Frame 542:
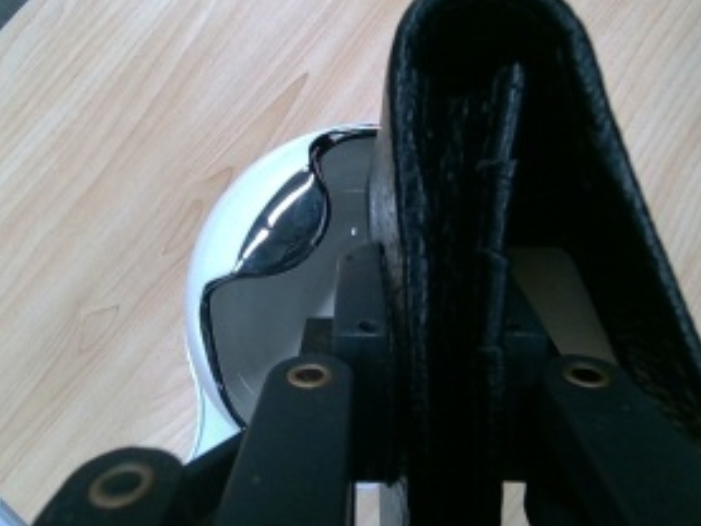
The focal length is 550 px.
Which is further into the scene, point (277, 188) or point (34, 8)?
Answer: Point (34, 8)
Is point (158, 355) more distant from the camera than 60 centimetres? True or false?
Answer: False
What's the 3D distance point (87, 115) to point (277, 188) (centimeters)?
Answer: ~20.9 centimetres
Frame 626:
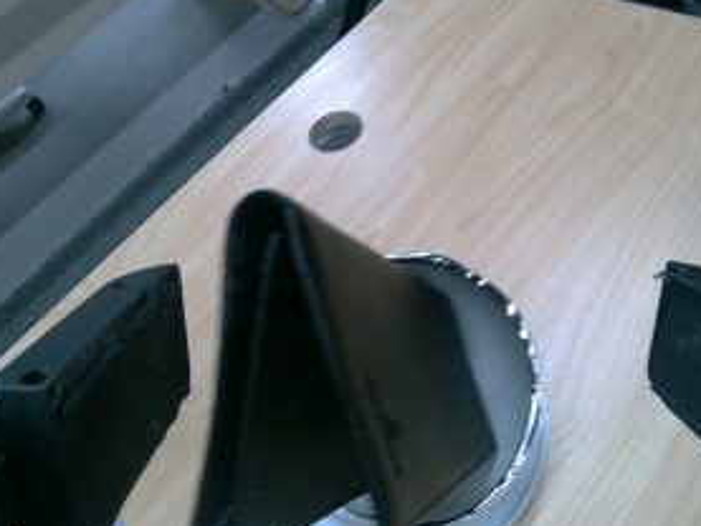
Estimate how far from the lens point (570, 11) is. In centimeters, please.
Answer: ~48.7 centimetres
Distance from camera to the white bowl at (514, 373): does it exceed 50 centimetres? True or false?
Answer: False
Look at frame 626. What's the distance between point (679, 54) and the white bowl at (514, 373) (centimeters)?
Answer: ~32.8 centimetres
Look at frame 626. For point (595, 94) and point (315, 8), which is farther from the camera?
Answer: Point (315, 8)
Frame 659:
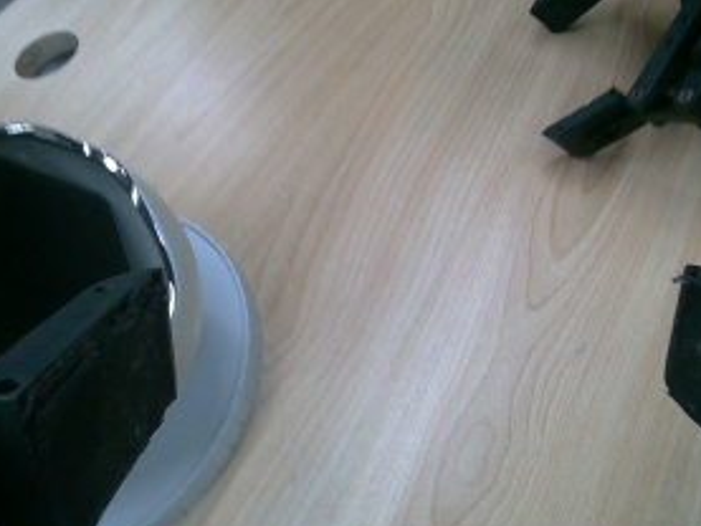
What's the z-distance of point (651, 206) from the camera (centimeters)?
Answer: ~24.7 centimetres
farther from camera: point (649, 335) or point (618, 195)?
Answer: Point (618, 195)
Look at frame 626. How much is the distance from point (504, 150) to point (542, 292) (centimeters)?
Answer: ~12.7 centimetres
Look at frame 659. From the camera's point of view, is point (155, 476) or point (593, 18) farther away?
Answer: Point (593, 18)
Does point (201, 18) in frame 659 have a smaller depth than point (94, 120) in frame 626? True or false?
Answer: True
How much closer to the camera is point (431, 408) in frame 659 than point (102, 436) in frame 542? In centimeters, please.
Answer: 6.4 centimetres
